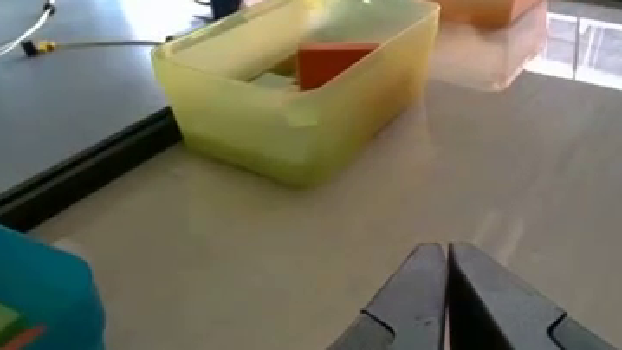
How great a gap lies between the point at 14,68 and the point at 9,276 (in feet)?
9.280

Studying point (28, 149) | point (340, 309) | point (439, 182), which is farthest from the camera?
point (28, 149)

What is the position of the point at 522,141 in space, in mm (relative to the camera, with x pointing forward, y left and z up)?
(376, -148, 23)

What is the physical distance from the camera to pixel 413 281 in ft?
0.277

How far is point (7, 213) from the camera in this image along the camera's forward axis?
320 mm

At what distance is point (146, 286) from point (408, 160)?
0.176 m

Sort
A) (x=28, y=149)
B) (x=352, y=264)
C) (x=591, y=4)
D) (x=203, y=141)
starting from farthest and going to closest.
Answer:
1. (x=28, y=149)
2. (x=591, y=4)
3. (x=203, y=141)
4. (x=352, y=264)

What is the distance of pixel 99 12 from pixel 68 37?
1.225ft

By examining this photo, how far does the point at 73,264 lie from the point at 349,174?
0.186m

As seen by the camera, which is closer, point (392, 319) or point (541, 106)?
point (392, 319)

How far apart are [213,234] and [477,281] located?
9.67 inches

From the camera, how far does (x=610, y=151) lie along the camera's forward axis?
357 millimetres

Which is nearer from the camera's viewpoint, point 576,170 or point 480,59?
point 576,170

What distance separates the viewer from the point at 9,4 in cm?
340.8

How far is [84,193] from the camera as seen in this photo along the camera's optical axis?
13.85 inches

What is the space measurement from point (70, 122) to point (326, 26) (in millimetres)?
1999

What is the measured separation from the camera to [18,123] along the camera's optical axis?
226.8cm

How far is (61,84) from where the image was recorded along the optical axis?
255.1cm

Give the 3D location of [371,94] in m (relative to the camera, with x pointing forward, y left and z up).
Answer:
(0.363, -0.040, 0.052)

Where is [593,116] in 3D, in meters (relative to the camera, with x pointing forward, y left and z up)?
(0.398, -0.212, 0.044)

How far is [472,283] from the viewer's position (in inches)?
3.23

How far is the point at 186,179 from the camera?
363mm

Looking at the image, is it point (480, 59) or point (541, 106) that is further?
point (480, 59)
